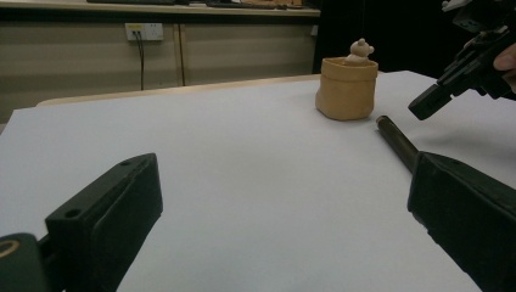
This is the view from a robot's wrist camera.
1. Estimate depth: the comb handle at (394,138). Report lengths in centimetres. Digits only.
30.6
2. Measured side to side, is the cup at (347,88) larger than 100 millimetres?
No.
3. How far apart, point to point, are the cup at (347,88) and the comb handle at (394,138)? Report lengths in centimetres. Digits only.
9.2
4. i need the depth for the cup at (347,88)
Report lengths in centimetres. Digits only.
35.3
